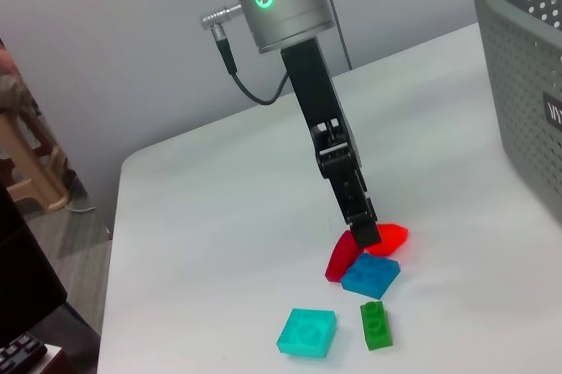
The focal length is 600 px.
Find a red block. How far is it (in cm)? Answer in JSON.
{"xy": [393, 234], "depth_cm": 45.6}
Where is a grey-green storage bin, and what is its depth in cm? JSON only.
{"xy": [546, 26], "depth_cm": 34.6}
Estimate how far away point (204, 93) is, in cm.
78.9
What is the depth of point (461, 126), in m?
0.584
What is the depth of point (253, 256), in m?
0.510
